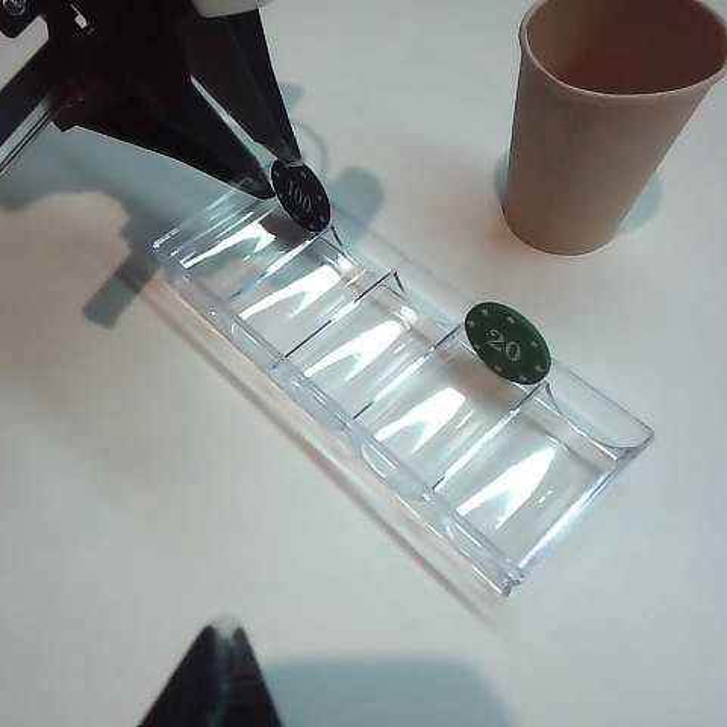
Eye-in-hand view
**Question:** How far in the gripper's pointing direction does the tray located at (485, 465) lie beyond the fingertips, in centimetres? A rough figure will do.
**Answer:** About 15 centimetres

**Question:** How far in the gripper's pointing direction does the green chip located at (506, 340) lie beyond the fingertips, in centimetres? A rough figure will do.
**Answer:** About 17 centimetres

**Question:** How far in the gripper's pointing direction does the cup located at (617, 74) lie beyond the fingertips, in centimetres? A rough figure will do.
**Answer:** About 25 centimetres

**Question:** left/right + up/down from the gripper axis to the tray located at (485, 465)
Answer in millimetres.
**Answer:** Right 83 millimetres, then down 94 millimetres

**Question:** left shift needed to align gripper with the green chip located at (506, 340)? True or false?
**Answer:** False

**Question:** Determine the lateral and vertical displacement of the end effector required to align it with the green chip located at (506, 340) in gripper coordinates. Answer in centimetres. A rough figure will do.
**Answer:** Right 9 centimetres, then down 5 centimetres

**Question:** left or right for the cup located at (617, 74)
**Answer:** Right

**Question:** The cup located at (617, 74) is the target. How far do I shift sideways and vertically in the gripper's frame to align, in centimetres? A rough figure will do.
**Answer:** Right 14 centimetres, then up 3 centimetres

